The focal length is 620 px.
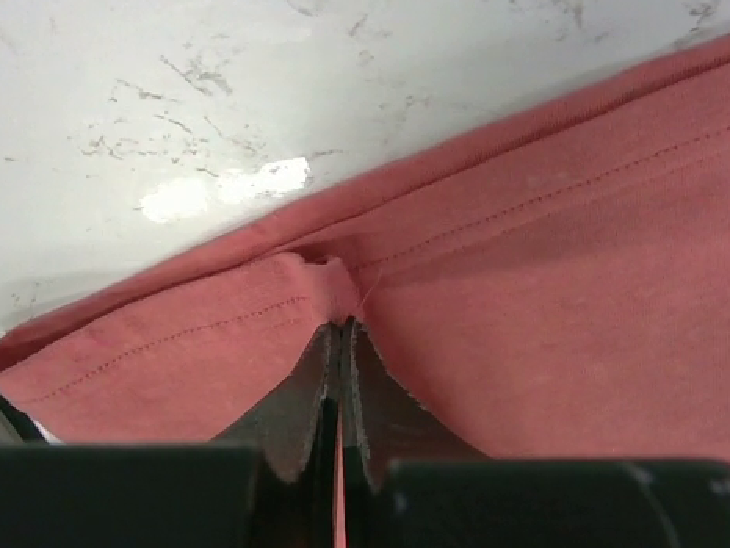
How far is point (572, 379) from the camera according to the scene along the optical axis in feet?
0.581

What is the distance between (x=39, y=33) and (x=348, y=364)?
101 mm

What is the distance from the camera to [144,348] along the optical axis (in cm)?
16.9

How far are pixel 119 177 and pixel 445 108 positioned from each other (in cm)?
8.2

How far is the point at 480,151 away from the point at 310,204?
42 millimetres

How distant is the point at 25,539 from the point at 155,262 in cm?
14.2

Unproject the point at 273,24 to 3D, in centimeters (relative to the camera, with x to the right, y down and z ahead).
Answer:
(-2.0, -5.4, 13.0)

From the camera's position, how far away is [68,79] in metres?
0.139

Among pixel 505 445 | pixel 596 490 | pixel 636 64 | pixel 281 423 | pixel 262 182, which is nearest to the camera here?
pixel 596 490

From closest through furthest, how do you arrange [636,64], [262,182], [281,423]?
[281,423] → [636,64] → [262,182]

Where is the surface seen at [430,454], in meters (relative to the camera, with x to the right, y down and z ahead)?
(0.008, 0.023, 0.078)

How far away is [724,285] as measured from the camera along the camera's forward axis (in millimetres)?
158

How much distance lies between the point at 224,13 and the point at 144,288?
0.076 m

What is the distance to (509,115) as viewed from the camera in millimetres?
138

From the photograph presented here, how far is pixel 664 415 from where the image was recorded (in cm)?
18.3

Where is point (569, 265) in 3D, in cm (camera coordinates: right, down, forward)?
(5.1, -0.2, 15.6)

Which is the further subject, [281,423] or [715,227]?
[715,227]

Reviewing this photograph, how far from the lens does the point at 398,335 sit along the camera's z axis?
0.168 metres

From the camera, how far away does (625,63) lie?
0.430 feet

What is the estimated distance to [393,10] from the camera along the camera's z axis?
0.128 m

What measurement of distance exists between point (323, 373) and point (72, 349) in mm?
93

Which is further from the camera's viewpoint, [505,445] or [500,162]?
[505,445]

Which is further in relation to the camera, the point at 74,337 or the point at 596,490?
the point at 74,337
